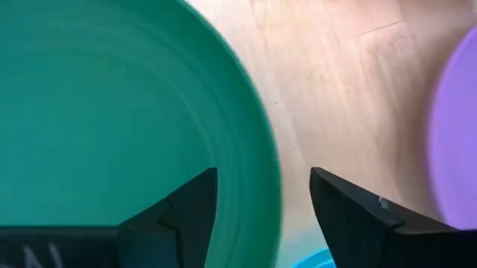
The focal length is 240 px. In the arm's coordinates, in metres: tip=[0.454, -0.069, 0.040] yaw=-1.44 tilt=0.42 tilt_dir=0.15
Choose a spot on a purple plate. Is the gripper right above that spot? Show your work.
Purple plate: pixel (455, 126)
Where the gripper would land: (257, 169)
Gap right in the picture ≈ 0.124 m
Gap up in the picture ≈ 0.026 m
Picture right, in the arm's axes = (cos(yaw), sin(yaw)) = (cos(-1.44), sin(-1.44)) = (0.130, -0.991)
Picture up, in the arm's axes = (-sin(yaw), cos(yaw)) = (0.991, 0.130)
Move = gap right · picture right + gap up · picture up = 0.124 · (0.130, -0.991) + 0.026 · (0.991, 0.130) = (0.042, -0.120) m
New position = tip + move = (0.454, -0.069) + (0.042, -0.120) = (0.496, -0.189) m
Distance to move = √(0.042² + (-0.120)²) = 0.127 m
Lined up (within 0.02 m)? 0.127 ≥ 0.02, so no
